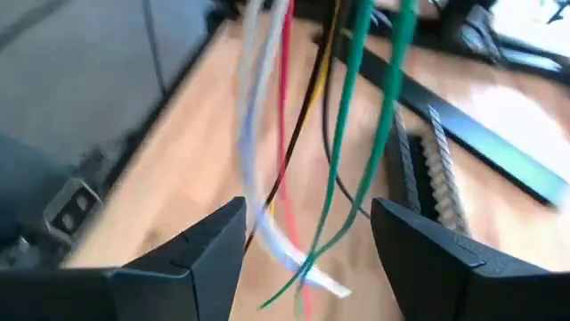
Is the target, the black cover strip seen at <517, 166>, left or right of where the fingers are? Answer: right
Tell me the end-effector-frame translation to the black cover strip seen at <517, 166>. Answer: 27.9cm to the right, 7.5cm down and 23.7cm forward.
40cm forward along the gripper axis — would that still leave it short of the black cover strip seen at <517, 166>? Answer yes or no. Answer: No.
